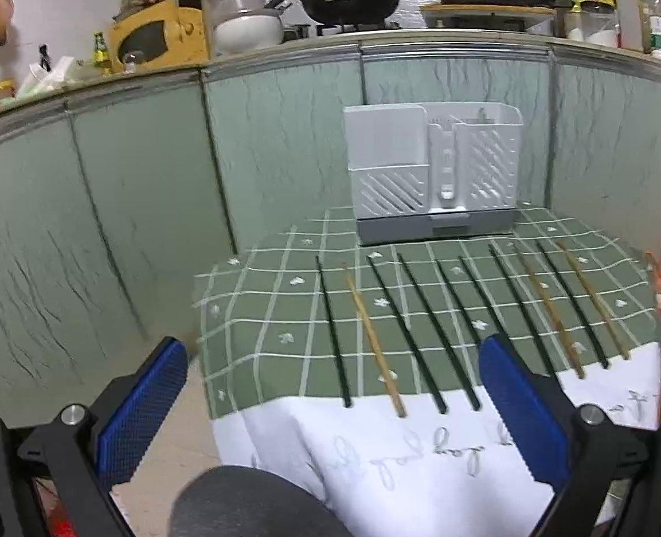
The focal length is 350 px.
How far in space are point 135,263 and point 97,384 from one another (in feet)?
0.947

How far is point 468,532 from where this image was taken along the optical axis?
166 mm

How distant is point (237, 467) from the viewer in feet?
0.751

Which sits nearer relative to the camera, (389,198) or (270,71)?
(389,198)

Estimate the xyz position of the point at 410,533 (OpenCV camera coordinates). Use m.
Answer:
(0.052, 0.174, 0.178)

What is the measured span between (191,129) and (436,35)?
0.665 m

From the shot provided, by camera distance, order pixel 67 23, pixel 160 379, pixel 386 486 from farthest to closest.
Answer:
pixel 67 23 > pixel 386 486 > pixel 160 379

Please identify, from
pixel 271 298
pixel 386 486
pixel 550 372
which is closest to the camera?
pixel 386 486

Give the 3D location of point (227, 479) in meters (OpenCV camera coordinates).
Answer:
(-0.072, 0.150, 0.209)

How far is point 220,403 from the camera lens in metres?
0.346

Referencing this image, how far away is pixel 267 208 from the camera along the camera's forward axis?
0.998 m

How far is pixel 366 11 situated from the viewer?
83.6cm

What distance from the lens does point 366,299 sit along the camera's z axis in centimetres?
38.6

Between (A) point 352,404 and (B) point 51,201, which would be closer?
(A) point 352,404

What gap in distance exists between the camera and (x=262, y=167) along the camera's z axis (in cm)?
93.0

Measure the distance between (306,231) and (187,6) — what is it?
39.42 inches

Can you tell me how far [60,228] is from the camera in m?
0.510

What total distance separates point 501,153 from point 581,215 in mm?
506

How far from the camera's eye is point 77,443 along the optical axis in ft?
0.182

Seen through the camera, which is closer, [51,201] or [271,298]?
[271,298]

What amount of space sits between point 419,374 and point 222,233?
882 mm

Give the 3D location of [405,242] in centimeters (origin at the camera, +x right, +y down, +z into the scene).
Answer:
(10.4, -3.6, 48.5)

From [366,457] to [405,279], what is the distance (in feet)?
0.751
